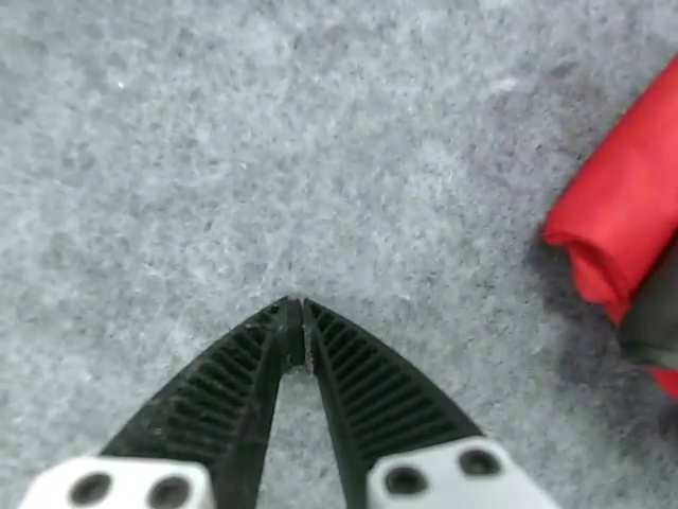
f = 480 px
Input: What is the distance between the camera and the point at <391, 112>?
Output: 116 millimeters
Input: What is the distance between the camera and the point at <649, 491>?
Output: 158 millimeters
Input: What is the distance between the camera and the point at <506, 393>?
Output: 140 millimeters
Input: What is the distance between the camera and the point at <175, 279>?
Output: 117 millimeters
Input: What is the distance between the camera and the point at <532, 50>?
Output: 118 millimeters
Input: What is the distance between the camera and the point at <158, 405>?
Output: 92 millimeters
